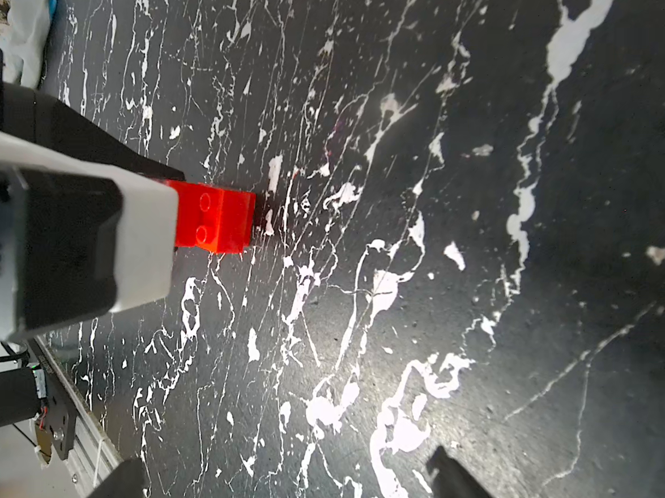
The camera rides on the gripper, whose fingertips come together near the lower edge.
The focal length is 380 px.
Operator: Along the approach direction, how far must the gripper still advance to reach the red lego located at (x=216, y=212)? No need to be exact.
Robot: The approach-axis offset between the TCP and the red lego located at (x=216, y=212) is 13 centimeters.
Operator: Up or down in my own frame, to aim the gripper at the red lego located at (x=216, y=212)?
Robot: For pointing at the red lego located at (x=216, y=212), the required vertical shift in the end effector's frame is up.
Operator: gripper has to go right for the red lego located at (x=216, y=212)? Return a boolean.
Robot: False
